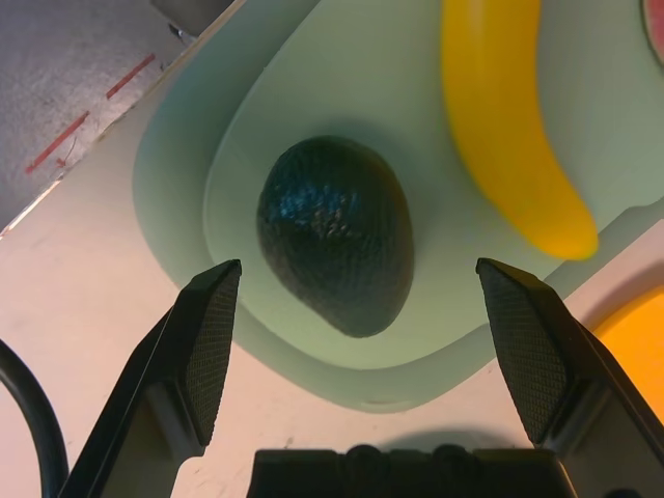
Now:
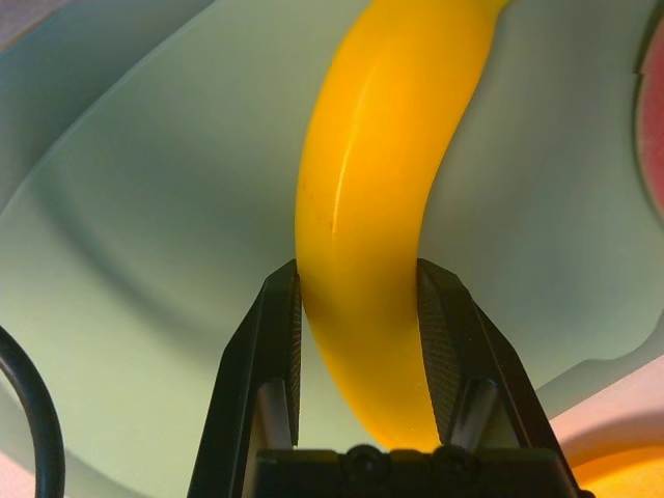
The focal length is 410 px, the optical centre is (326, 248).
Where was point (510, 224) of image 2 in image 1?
[559, 108]
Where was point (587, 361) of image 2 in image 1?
[630, 213]
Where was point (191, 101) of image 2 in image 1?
[325, 49]
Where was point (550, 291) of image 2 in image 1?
[594, 158]
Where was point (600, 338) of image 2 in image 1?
[637, 192]
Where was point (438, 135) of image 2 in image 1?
[509, 39]
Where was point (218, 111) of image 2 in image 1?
[344, 54]
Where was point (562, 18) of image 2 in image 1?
out of view
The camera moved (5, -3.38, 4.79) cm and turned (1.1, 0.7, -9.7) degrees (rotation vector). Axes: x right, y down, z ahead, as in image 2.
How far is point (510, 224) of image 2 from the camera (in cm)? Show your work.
Match in image 1: (559, 108)
Lens distortion: small
Without the rotation = (559, 108) rotated by (-1.1, -0.7, 9.7) degrees = (570, 158)
Shift in y = 158 - 224 = -66 px
Pixels from centre = 158 - 248 = -90 px
Depth = (focal length × move down - pixels from centre × move ahead) / shift = (410 × (-3.38) - (-90) × 4.79) / (-66) = (-1385.8 - (-431.1)) / (-66) = -954.7 / (-66) = 14.5 cm
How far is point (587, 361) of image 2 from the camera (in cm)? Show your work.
Match in image 1: (630, 213)
Lens distortion: small
Without the rotation = (630, 213) rotated by (-1.1, -0.7, 9.7) degrees = (623, 272)
Shift in y = 272 - 361 = -89 px
Pixels from centre = 272 - 248 = 24 px
Depth = (focal length × move down - pixels from centre × move ahead) / shift = (410 × (-3.38) - 24 × 4.79) / (-89) = (-1385.8 - 114.96) / (-89) = -1500.76 / (-89) = 16.9 cm
